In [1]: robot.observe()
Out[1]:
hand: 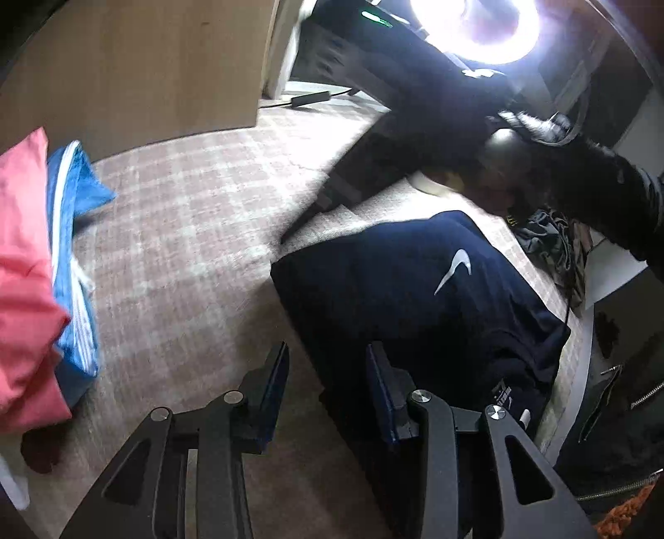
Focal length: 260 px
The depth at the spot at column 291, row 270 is 17.3 centimetres.
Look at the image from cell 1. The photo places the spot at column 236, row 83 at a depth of 24.4 centimetres.
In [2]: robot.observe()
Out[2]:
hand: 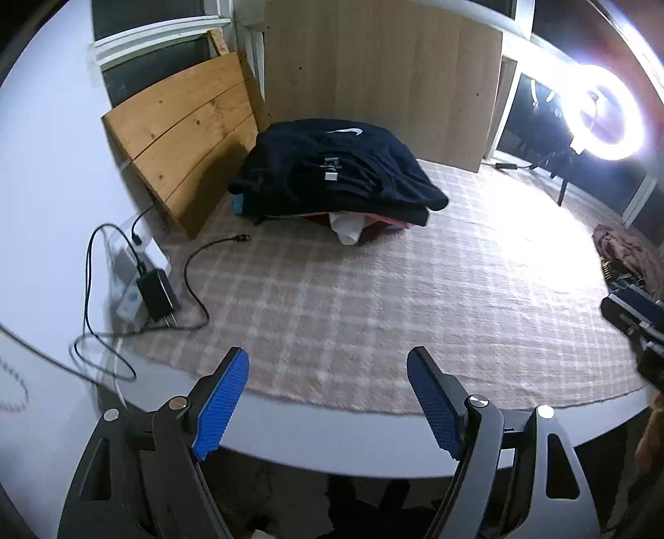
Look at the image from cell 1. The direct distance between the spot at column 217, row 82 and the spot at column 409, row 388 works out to 36.9 centimetres.
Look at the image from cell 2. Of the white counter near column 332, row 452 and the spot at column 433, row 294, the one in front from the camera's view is the white counter near column 332, row 452.
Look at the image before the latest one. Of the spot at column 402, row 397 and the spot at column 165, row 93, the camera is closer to the spot at column 402, row 397.
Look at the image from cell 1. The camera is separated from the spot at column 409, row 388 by 8.0 centimetres.
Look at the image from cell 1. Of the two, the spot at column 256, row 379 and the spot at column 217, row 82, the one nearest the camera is the spot at column 256, row 379.
